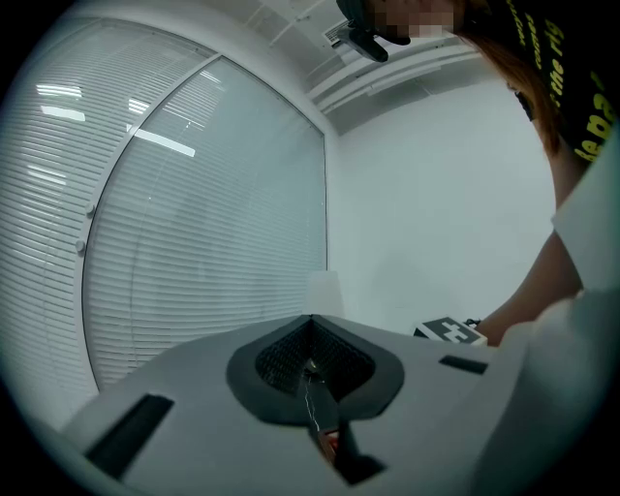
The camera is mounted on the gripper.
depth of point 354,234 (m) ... 1.18
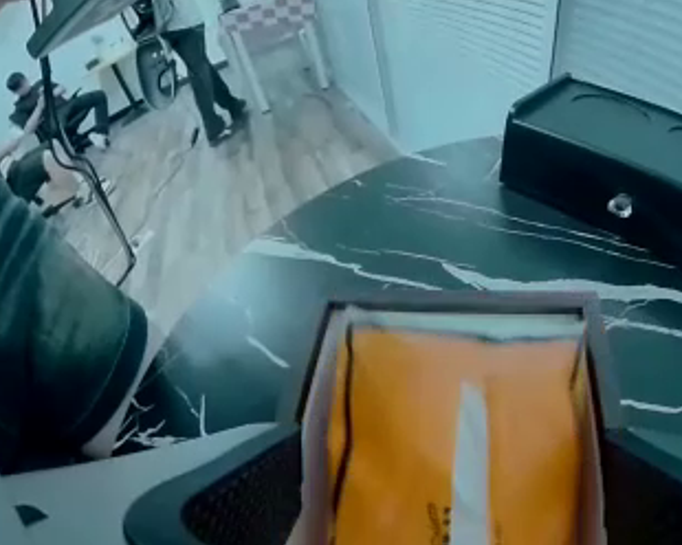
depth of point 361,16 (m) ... 1.37
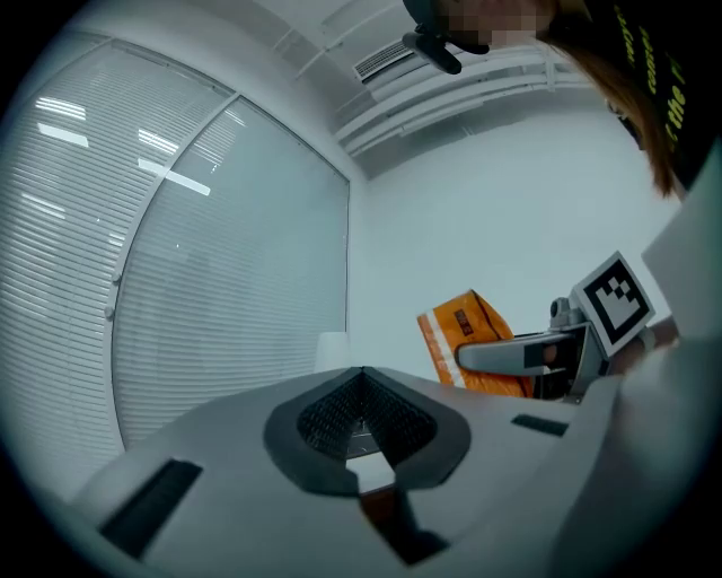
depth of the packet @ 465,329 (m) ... 0.17
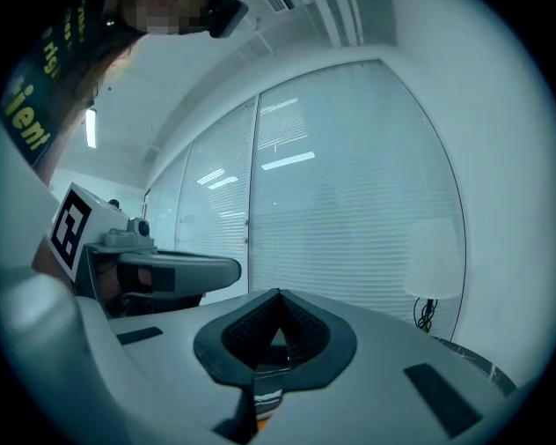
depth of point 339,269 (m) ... 0.53
